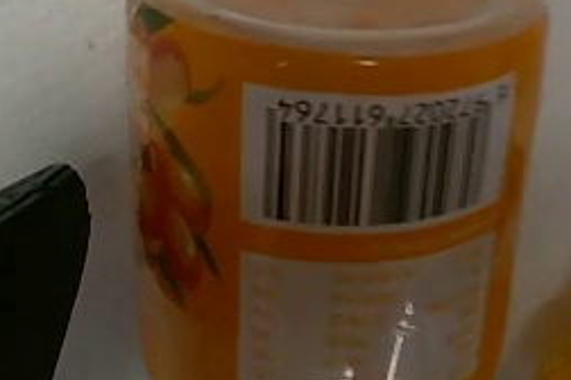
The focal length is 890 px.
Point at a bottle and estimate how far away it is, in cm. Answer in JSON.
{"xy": [336, 87], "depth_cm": 11.0}
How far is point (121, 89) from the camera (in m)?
0.173
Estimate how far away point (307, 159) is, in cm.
11.2
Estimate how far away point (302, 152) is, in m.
0.112
